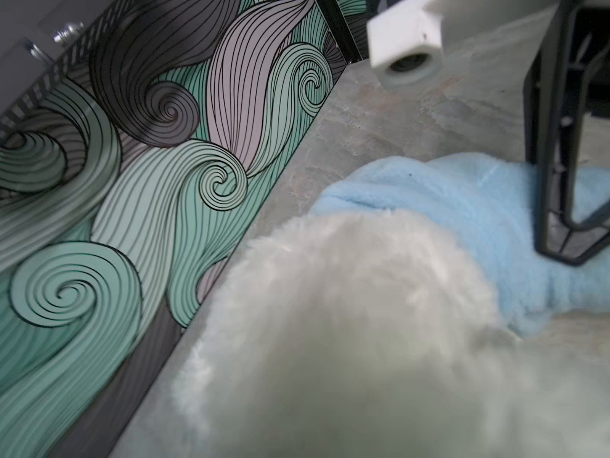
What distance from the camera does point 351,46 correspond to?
696 millimetres

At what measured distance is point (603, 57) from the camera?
9.1 cm

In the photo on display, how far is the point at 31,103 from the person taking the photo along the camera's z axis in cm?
31.8

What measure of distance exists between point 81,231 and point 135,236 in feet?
0.239

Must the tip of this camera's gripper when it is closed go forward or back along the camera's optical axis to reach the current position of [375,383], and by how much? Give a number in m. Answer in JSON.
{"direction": "back", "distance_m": 0.026}

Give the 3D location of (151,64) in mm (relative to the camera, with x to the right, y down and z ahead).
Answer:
(-261, -263, 468)

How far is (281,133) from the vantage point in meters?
0.640

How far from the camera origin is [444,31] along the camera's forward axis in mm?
117

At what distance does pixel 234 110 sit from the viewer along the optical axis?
1.855 feet

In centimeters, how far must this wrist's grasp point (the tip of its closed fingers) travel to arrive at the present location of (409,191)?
8.5

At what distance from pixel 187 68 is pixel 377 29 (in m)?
0.495

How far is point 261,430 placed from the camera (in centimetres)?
6.6

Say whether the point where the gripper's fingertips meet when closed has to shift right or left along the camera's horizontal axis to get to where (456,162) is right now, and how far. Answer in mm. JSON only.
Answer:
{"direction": "right", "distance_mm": 79}

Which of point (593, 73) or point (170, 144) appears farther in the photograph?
point (170, 144)

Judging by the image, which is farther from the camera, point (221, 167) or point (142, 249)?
point (221, 167)

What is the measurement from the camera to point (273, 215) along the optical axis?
0.531m

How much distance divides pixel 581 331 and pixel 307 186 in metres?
0.415

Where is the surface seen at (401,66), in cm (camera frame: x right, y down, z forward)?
(4.9, -7.7, 12.8)

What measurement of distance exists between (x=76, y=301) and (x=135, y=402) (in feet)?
0.707

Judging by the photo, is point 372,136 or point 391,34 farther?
point 372,136

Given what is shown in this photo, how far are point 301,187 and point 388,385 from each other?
46.8 cm

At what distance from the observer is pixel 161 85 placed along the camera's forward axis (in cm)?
48.1

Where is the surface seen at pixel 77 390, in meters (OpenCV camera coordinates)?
(-0.385, 0.257, 0.461)

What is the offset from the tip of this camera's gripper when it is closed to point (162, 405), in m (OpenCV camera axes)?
(-0.244, 0.225, 0.352)

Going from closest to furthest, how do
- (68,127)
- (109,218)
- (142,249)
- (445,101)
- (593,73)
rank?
(593,73) → (445,101) → (68,127) → (109,218) → (142,249)

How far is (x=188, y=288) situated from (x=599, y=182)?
1.953 ft

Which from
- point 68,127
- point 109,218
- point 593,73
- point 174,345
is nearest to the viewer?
point 593,73
